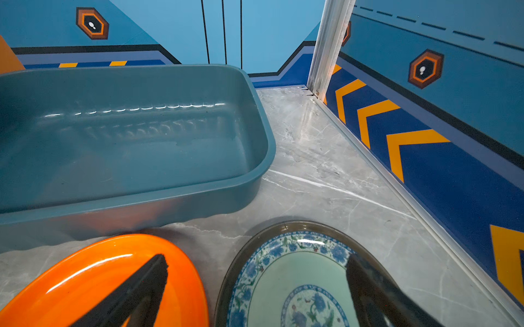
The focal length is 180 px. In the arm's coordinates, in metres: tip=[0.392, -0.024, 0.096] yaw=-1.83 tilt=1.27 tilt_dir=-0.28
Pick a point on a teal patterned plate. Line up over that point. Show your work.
Teal patterned plate: pixel (284, 285)
Going straight down, the gripper lands at: (249, 301)
Error right in the image ≈ 0.031 m
Error up in the image ≈ 0.011 m
Image right, in the arm's axes = (cos(yaw), sin(yaw)) = (cos(-1.83), sin(-1.83)) = (-0.256, -0.967)
Image up, in the arm's axes = (-sin(yaw), cos(yaw)) = (0.967, -0.256)
Move = error right × image right + error up × image up = 0.031 × (-0.256, -0.967) + 0.011 × (0.967, -0.256) = (0.003, -0.033) m
Goal = tip + move = (0.392, -0.024) + (0.003, -0.033) = (0.395, -0.057) m
Distance to move = √(0.003² + (-0.033)²) = 0.033 m
Lined up before the move (within 0.02 m)? 0.033 ≥ 0.02, so no
